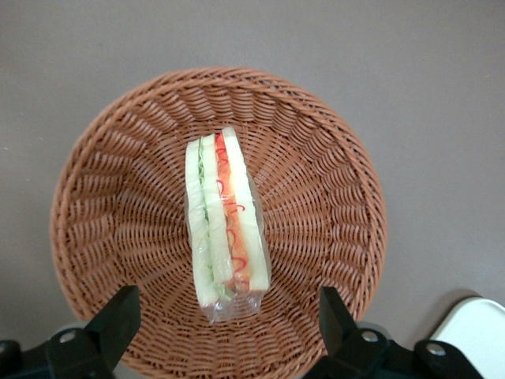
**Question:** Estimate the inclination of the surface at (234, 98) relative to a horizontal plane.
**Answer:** 56°

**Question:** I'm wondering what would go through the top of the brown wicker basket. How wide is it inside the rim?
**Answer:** 10.5 inches

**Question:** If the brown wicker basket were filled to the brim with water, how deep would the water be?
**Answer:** 1.8 inches

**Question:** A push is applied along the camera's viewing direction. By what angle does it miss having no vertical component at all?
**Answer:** 84°

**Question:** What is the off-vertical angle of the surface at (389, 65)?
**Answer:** 90°

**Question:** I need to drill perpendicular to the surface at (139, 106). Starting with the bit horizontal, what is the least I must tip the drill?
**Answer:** 34°

